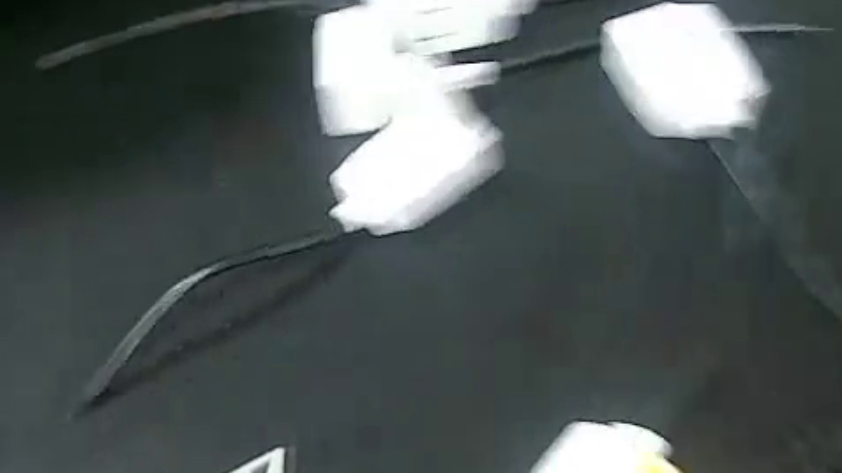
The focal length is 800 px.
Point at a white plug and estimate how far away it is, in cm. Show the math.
Location: (684, 73)
Endpoints: (626, 100), (742, 42)
Size in pixels = √((742 - 626)² + (100 - 42)²) = 130 px
Actual size ≈ 4.7 cm
Depth = focal length × actual size / size in pixels = 800 × 4.7 / 130 = 28.9 cm
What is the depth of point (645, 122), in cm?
28.3
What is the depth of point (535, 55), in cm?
30.2
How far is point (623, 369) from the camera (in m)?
0.248
